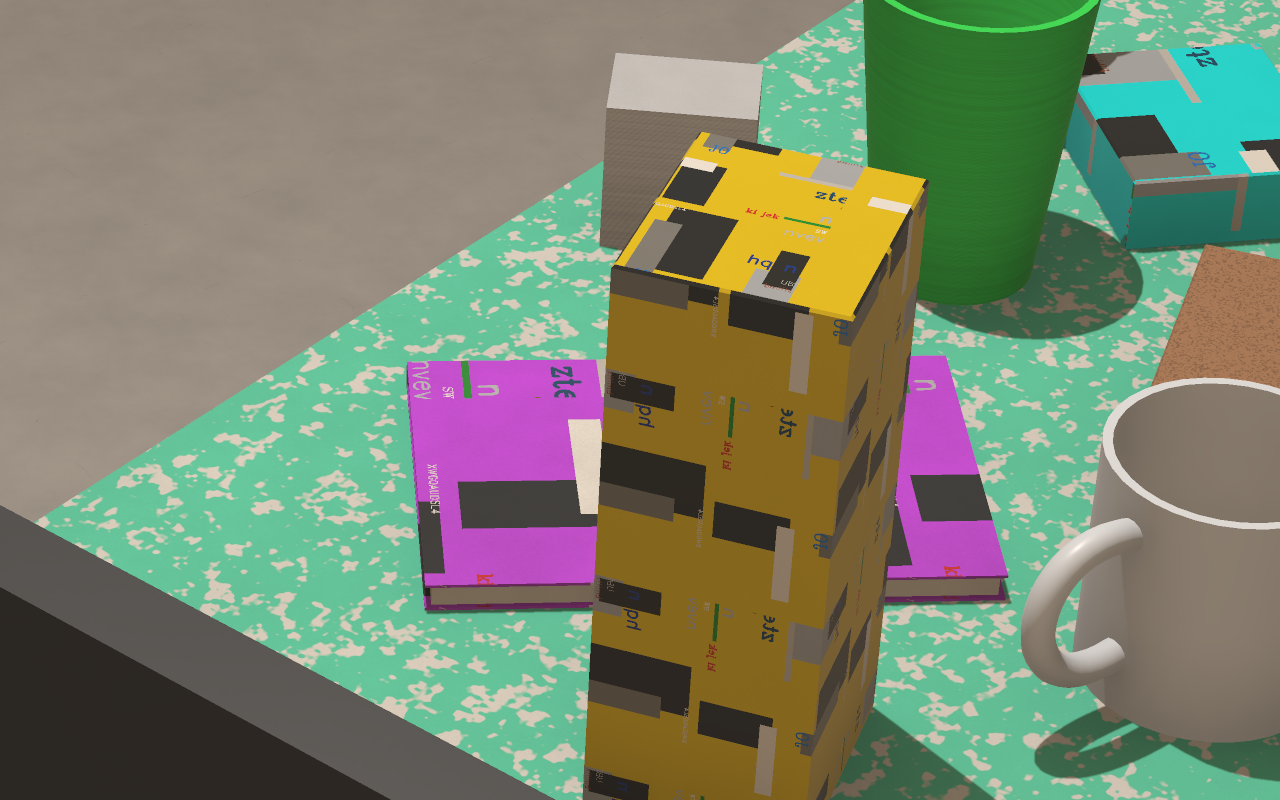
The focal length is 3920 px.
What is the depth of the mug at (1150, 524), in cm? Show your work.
Physical size ~ 9.9 cm
Opposite edges: (1150, 387), (1150, 729)
Size in the image = 729 - 387 = 342 px
Depth = focal length * physical size / size in the image = 3920 * 9.9 / 342 = 113.5 cm
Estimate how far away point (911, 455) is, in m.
1.223
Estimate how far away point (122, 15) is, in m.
3.257
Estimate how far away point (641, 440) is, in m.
1.016
